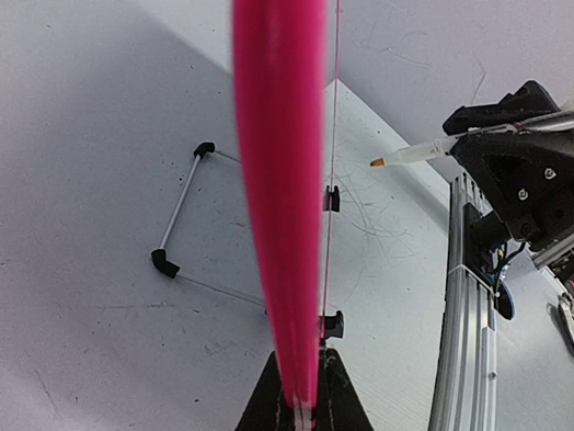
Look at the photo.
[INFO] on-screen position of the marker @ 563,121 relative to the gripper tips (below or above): above
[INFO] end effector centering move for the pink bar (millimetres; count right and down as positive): (-3, -63)
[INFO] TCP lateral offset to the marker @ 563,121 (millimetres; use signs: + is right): 146
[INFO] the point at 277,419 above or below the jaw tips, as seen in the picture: below
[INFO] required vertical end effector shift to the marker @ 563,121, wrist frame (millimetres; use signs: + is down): -37
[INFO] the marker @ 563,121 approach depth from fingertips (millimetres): 111
